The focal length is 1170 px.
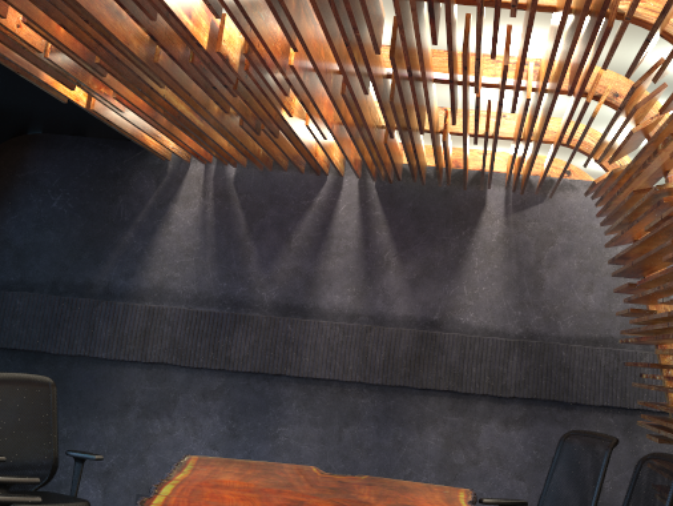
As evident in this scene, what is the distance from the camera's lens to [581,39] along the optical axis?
533 centimetres

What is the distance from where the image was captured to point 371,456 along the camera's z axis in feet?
32.4

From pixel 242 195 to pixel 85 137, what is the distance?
1.46 meters

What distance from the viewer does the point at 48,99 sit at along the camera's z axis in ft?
27.9

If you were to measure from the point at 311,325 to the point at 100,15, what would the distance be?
4838 mm

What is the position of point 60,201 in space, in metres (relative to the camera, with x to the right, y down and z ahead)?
(-2.32, -0.46, 10.31)

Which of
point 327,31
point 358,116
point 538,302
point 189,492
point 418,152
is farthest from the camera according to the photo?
point 538,302

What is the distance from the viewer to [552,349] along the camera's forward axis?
9.75m

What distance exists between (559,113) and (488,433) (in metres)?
2.61

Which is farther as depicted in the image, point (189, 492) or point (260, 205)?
point (260, 205)

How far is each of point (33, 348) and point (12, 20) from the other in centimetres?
472

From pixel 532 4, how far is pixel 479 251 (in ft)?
18.2

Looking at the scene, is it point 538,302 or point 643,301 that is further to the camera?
point 538,302

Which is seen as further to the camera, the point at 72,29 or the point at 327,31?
the point at 72,29

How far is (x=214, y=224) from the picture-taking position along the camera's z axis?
10.2 metres

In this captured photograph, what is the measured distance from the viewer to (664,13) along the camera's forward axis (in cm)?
427

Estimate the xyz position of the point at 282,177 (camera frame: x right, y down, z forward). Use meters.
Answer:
(-0.46, -0.64, 10.13)

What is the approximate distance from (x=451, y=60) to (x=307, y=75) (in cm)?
126

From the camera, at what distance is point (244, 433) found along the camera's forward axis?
9.99 metres

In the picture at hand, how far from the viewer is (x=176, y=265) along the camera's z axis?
10165 mm

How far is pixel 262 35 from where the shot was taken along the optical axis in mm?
5505

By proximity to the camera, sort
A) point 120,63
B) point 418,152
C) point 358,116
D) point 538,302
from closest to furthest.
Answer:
point 120,63
point 358,116
point 418,152
point 538,302

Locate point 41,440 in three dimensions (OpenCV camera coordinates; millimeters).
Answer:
(-1748, 1073, 7684)
